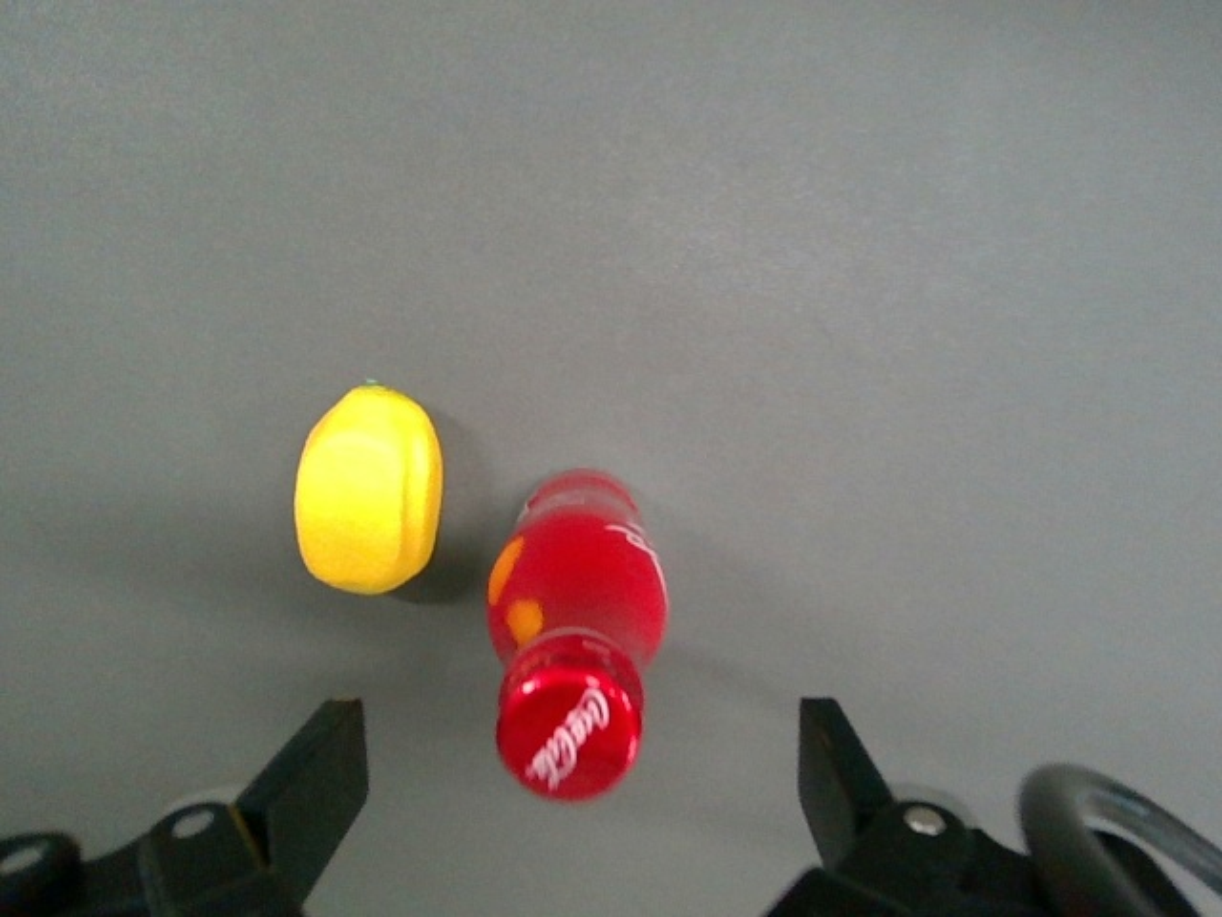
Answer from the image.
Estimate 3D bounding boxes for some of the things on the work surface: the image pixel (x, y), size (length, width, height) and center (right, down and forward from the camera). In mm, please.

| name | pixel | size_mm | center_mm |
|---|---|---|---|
| red bottle | [577, 606] | [42, 30, 196] | [-10, 27, 209] |
| yellow plastic lemon | [369, 478] | [71, 46, 49] | [-86, 10, 277] |

